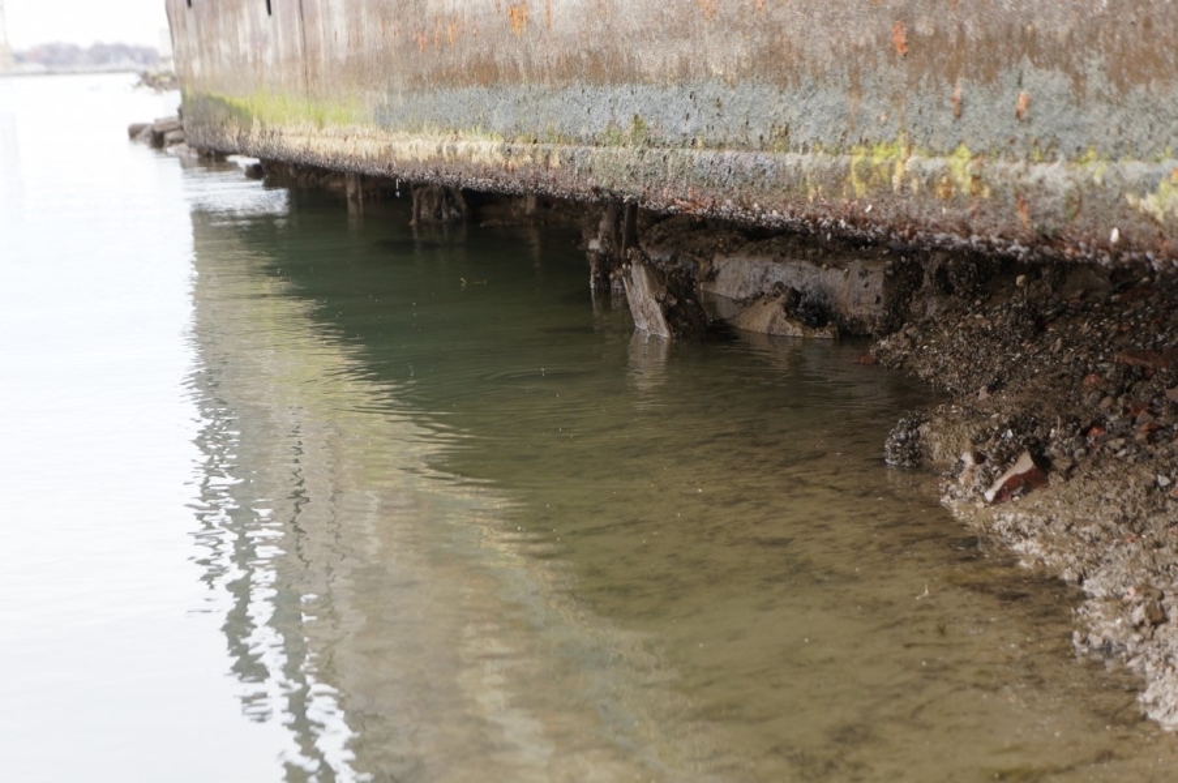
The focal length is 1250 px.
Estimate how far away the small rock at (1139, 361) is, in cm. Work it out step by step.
Endpoints: (1117, 354), (1168, 363)
Actual size ≈ 18.1 cm
Size in the image = √((1168 − 1117)² + (363 − 354)²) = 52 px
Depth = focal length × actual size / size in the image = 1250 × 18.1 / 52 = 435.1 cm
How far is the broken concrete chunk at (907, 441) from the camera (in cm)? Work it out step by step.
Endpoints: (907, 415), (907, 468)
Actual size ≈ 18.6 cm
Size in the image = 468 − 415 = 53 px
Depth = focal length × actual size / size in the image = 1250 × 18.6 / 53 = 438.7 cm
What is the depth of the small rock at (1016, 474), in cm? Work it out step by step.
Endpoints: (1039, 457), (994, 504)
Actual size ≈ 20.7 cm
Size in the image = √((1039 − 994)² + (504 − 457)²) = 65 px
Depth = focal length × actual size / size in the image = 1250 × 20.7 / 65 = 398.1 cm
